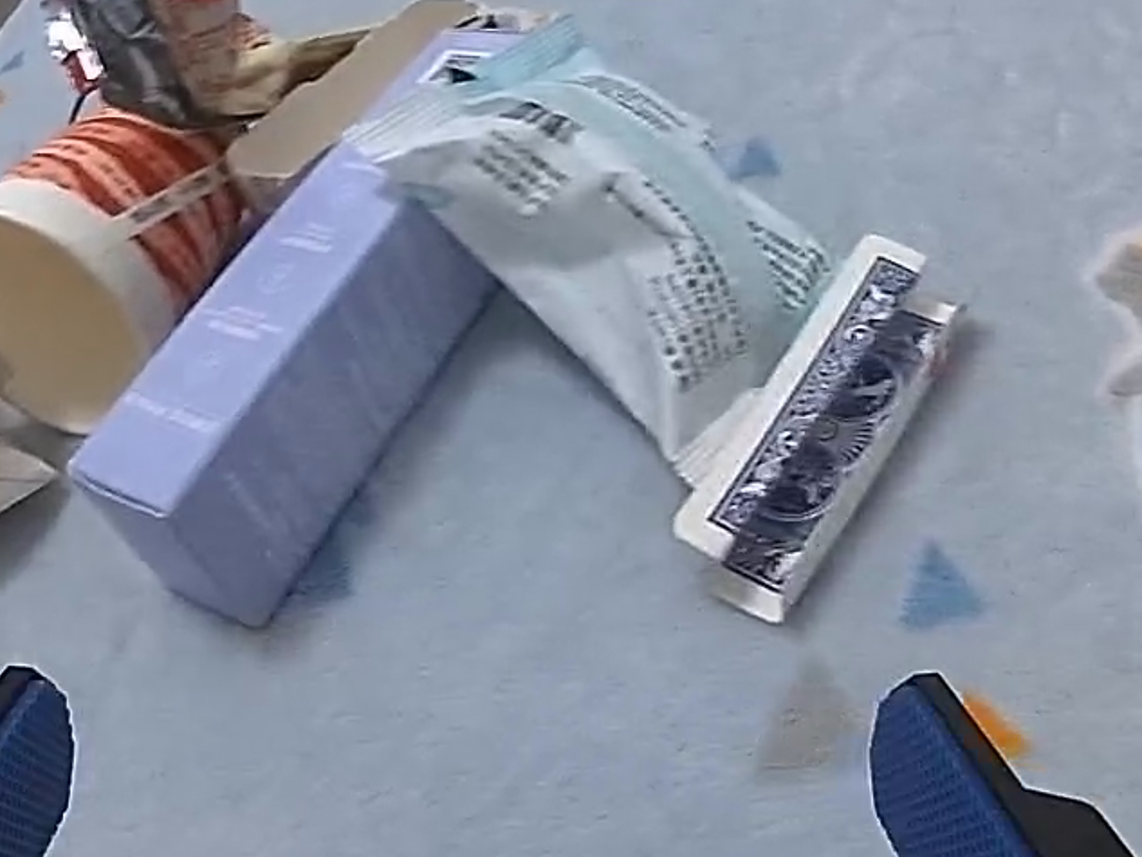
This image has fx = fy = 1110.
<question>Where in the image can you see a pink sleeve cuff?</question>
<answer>There isn't a pink sleeve cuff in this view.</answer>
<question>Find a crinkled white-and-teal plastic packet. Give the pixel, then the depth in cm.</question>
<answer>x=619, y=242, 22 centimeters</answer>
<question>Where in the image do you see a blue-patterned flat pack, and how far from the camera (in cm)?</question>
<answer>x=818, y=432, 20 centimeters</answer>
